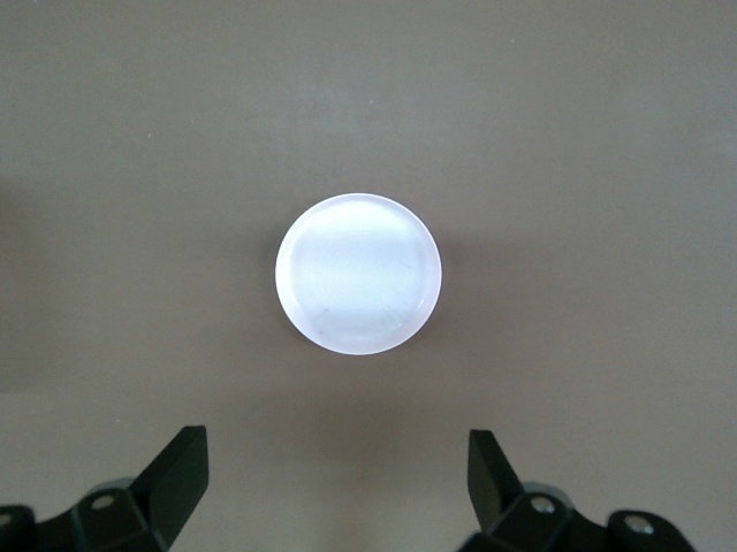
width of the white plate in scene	18.5 centimetres
